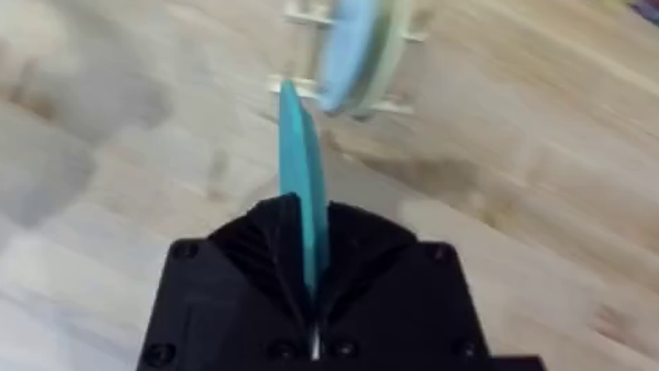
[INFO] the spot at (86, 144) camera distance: 43.4 cm
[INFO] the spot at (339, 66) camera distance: 38.5 cm
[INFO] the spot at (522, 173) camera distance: 47.2 cm
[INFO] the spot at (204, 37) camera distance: 44.5 cm
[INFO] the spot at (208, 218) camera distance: 44.4 cm
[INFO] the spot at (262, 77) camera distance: 44.9 cm
